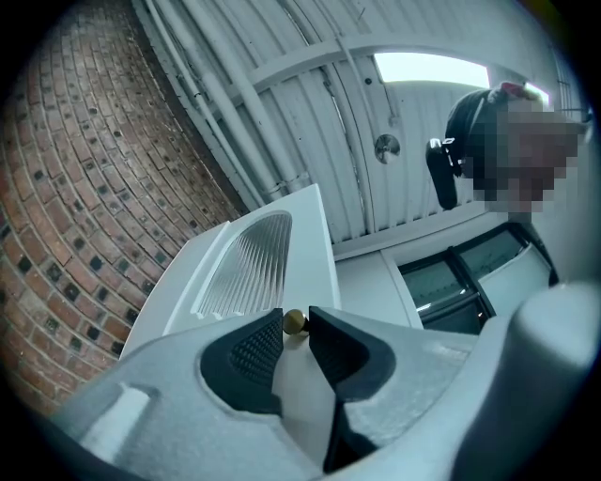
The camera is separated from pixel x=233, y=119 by 0.67m.
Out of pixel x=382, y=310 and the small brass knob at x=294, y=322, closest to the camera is the small brass knob at x=294, y=322.
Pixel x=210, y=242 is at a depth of 0.35m.
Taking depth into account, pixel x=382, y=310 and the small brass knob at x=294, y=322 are 1.43m apart.
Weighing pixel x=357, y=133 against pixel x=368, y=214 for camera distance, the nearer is pixel x=357, y=133.
